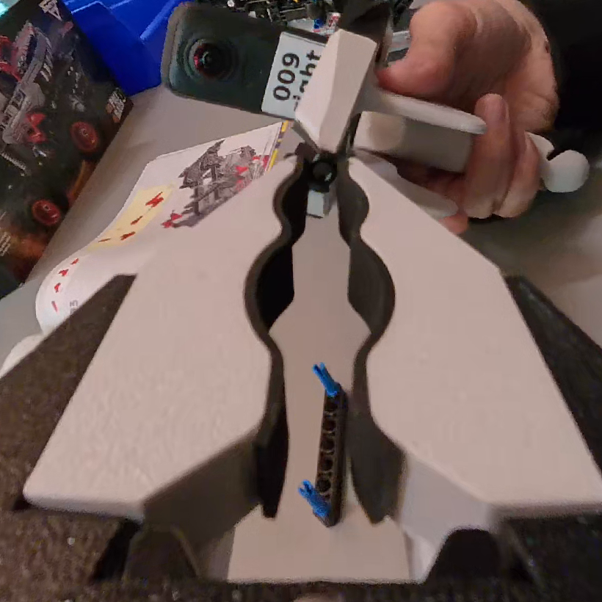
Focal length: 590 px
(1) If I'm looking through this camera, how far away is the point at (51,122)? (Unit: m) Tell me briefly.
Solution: The distance between the lens and the point at (51,122) is 0.488 m.
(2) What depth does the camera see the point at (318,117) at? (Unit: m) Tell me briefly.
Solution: In this image, the depth of the point at (318,117) is roughly 0.153 m.
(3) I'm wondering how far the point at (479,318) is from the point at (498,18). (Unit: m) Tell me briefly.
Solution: The real-world distance between the point at (498,18) and the point at (479,318) is approximately 0.200 m.
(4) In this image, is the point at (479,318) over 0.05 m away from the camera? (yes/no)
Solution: yes
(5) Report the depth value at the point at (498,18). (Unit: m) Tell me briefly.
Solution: The point at (498,18) has a depth from the camera of 0.236 m.
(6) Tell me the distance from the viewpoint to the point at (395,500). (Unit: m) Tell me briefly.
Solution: Measured from the camera, the point at (395,500) is 0.076 m away.
